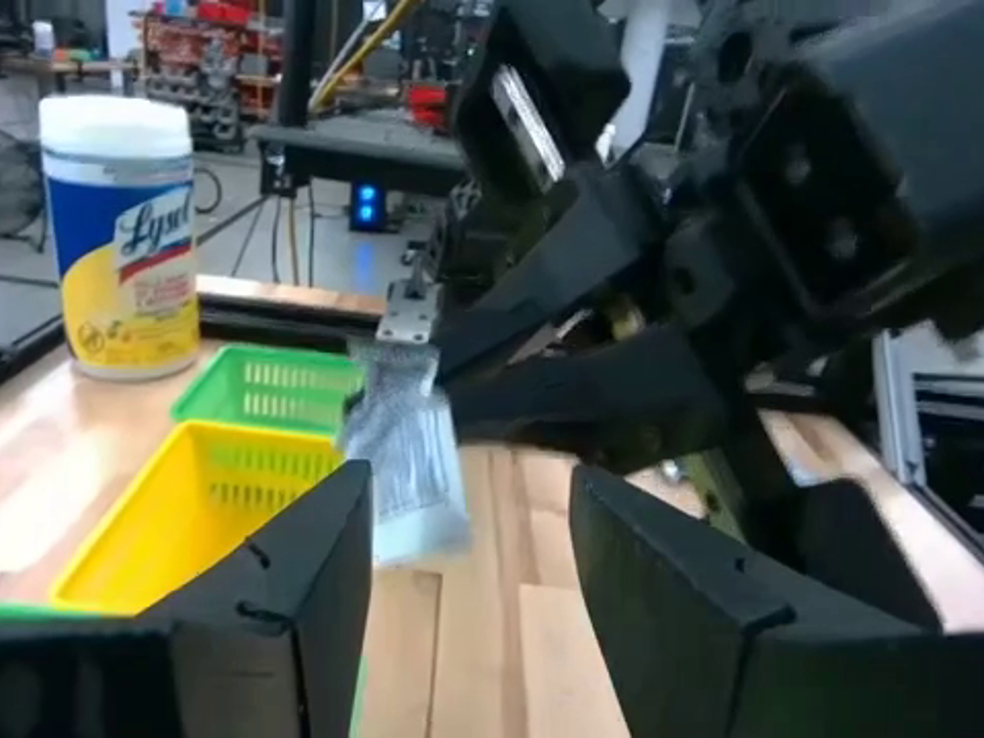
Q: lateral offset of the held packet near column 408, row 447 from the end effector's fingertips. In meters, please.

left: 0.012 meters

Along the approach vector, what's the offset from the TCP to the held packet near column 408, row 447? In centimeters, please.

1.9 centimeters

